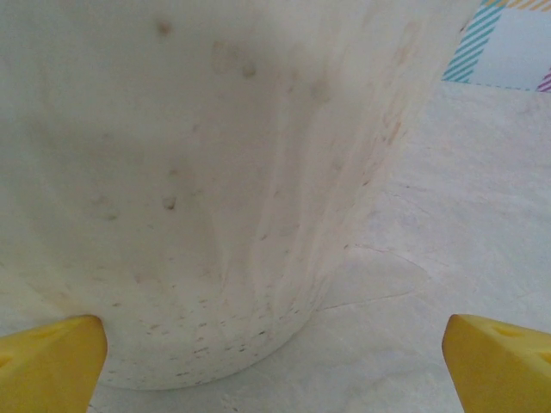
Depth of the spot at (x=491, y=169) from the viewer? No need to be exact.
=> 0.30 metres
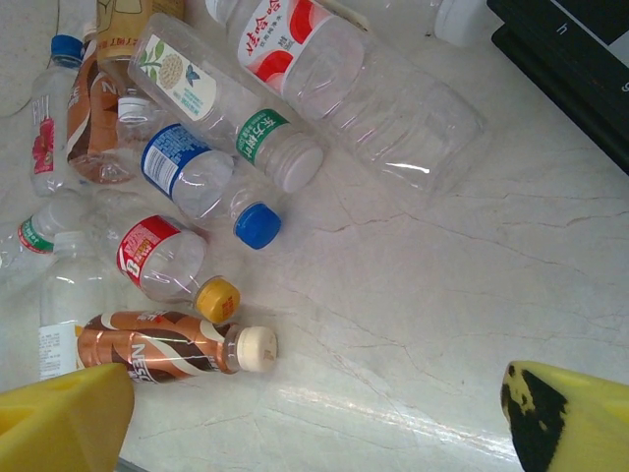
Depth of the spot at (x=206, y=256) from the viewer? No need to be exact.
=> 0.32 metres
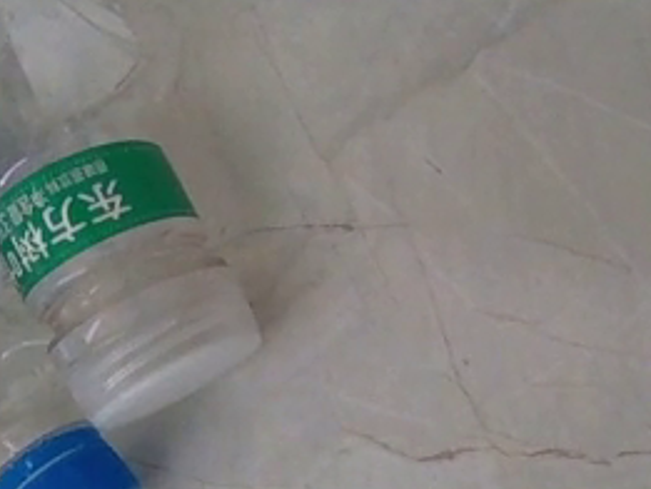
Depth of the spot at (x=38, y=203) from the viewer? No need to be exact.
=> 0.20 metres
